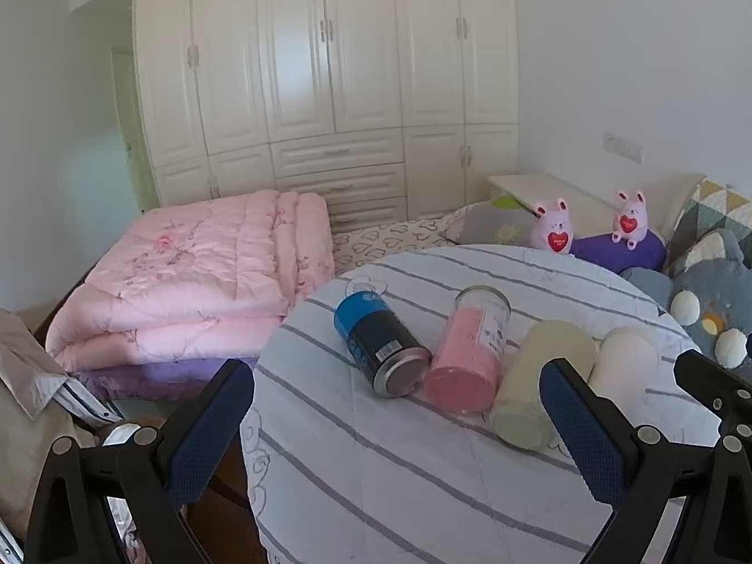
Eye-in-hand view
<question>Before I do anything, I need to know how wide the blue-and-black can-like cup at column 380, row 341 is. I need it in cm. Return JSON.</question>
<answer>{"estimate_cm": 6.3}</answer>
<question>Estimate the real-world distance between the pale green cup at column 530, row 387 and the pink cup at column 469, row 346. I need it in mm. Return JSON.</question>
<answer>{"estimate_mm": 68}</answer>
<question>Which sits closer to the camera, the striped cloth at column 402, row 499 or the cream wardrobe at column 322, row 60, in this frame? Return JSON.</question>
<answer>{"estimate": "striped cloth"}</answer>
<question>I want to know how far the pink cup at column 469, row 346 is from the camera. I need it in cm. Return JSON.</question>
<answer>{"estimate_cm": 29.5}</answer>
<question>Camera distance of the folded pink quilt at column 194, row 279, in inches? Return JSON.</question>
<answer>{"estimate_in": 32.8}</answer>
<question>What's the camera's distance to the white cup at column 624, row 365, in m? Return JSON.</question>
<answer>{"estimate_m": 0.256}</answer>
